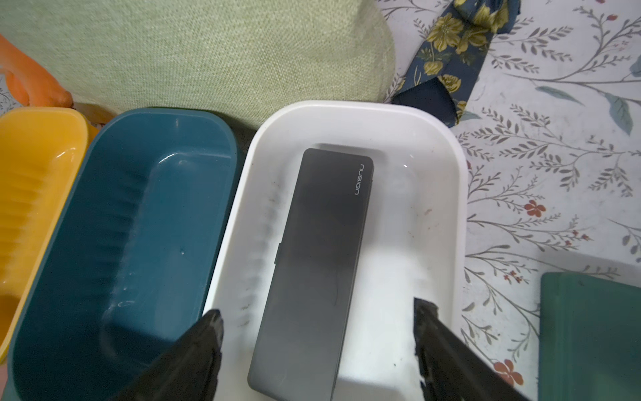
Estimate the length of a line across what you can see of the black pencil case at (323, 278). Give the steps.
Real span: about 6.9 cm
Endpoints: (274, 269), (354, 284)
Span in pixels = sqrt((354 - 274)^2 + (284 - 269)^2) = 81 px
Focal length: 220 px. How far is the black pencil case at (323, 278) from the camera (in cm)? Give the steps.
Distance = focal length * real span / span in pixels = 220 * 6.9 / 81 = 18.7 cm
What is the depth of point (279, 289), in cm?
19.1
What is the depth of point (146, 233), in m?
0.258
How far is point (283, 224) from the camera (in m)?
0.226
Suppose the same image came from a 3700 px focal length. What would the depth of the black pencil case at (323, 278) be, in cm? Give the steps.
Distance = focal length * real span / span in pixels = 3700 * 6.9 / 81 = 315.2 cm
